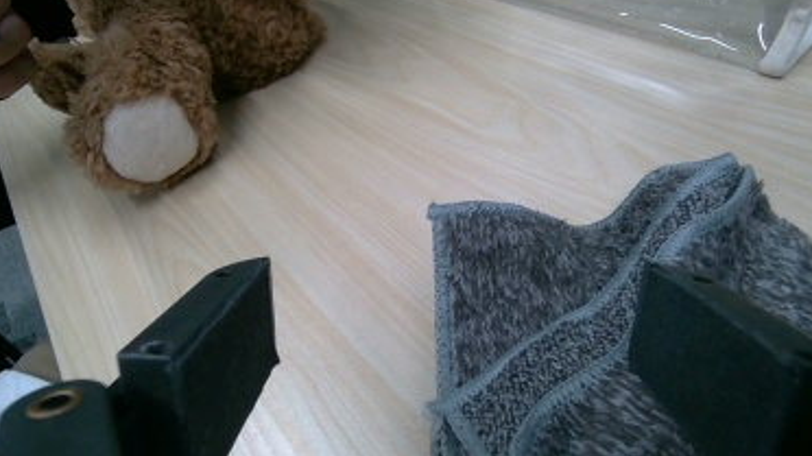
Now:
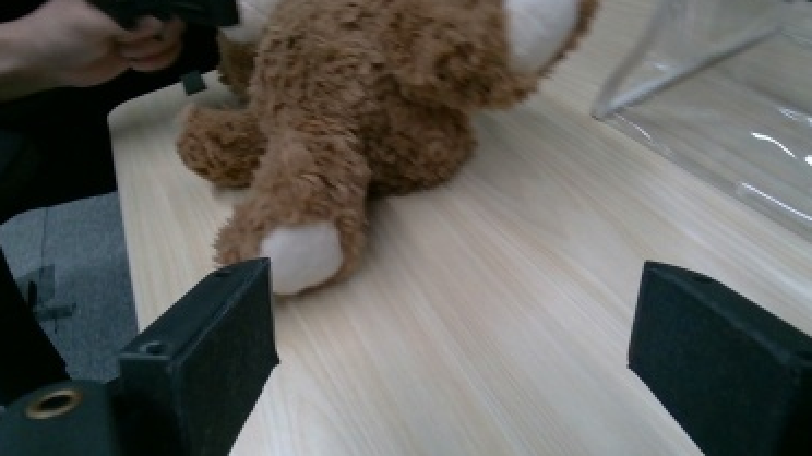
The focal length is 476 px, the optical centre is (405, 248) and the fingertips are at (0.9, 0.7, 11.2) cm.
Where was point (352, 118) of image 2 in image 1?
[178, 7]
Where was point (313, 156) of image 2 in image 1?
[136, 37]
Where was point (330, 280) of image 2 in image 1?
[194, 162]
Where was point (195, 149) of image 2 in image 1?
[48, 82]
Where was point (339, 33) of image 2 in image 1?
out of view
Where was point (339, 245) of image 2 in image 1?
[186, 121]
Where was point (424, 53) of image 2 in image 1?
out of view
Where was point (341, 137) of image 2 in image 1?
[167, 23]
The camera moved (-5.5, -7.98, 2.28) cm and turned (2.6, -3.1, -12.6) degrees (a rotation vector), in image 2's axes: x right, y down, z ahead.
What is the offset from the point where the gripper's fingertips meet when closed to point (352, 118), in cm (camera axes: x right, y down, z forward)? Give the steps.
In image 1: (178, 7)
Lens distortion: small
Corrected for the turn = (178, 7) rotated by (-2.6, 3.1, 12.6) degrees = (266, -1)
Disparity in y = -1 - 118 = -119 px
Pixels from centre = -1 - 248 = -249 px
Depth = (focal length * move down - pixels from centre * move ahead) / disparity = (476 * (-7.98) - (-249) * 2.28) / (-119) = (-3798.48 - (-567.72)) / (-119) = -3230.76 / (-119) = 27.1 cm
Right of the camera = (x - centre x) * depth / focal length = (352 - 405) * 27.1 / 476 = -3.0 cm
Down from the camera = (y - centre y) * depth / focal length = (118 - 248) * 27.1 / 476 = -7.4 cm
Offset = (right, down, depth) - fingertips = (-3.0, -7.4, 27.1) - (0.9, 0.7, 11.2) = (-3.9, -8.1, 15.9) cm
Between the fingers? no
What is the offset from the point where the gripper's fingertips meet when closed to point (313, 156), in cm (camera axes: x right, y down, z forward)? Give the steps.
In image 1: (136, 37)
Lens distortion: small
Corrected for the turn = (136, 37) rotated by (-2.6, 3.1, 12.6) degrees = (221, 19)
Disparity in y = 19 - 156 = -137 px
Pixels from centre = 19 - 248 = -229 px
Depth = (focal length * move down - pixels from centre * move ahead) / disparity = (476 * (-7.98) - (-229) * 2.28) / (-137) = (-3798.48 - (-522.12)) / (-137) = -3276.36 / (-137) = 23.9 cm
Right of the camera = (x - centre x) * depth / focal length = (313 - 405) * 23.9 / 476 = -4.6 cm
Down from the camera = (y - centre y) * depth / focal length = (156 - 248) * 23.9 / 476 = -4.6 cm
Offset = (right, down, depth) - fingertips = (-4.6, -4.6, 23.9) - (0.9, 0.7, 11.2) = (-5.5, -5.3, 12.7) cm
Between the fingers? no
